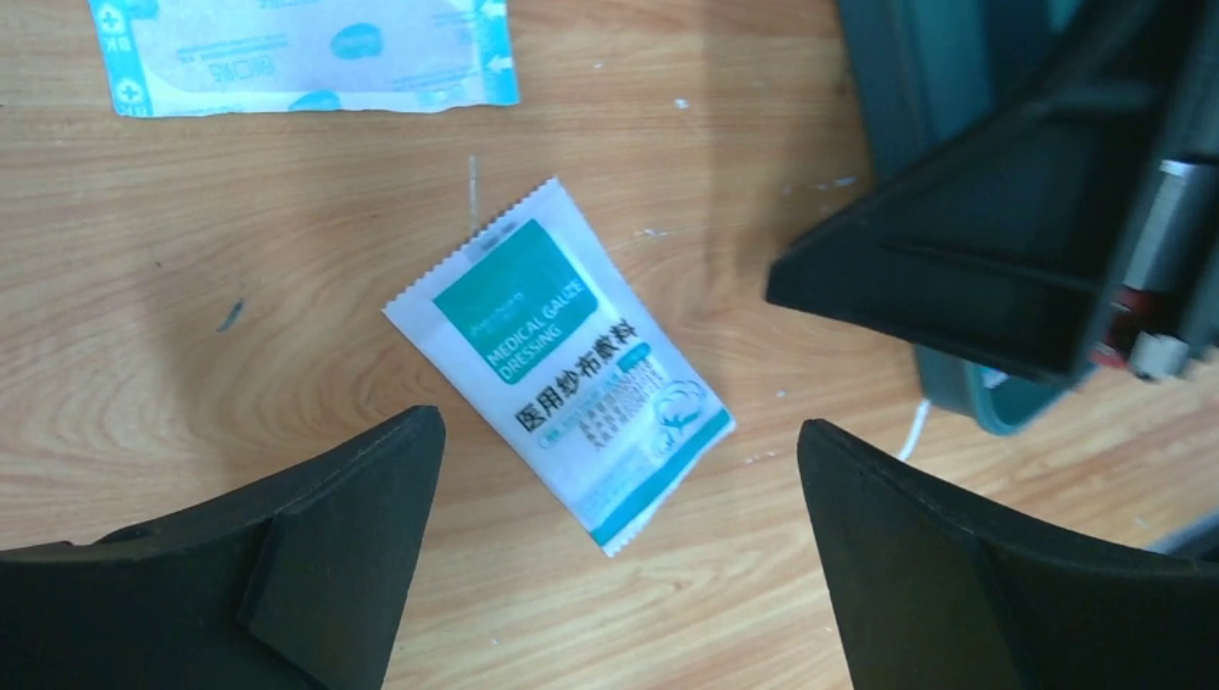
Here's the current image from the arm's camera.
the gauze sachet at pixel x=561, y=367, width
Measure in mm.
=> I'd estimate 56 mm.
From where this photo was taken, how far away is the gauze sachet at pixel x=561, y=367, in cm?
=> I'd say 17.9 cm.
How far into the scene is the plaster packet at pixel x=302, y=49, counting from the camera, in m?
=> Looks like 0.142 m.
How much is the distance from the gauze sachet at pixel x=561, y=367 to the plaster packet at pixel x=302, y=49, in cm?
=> Somewhere around 10.0 cm.
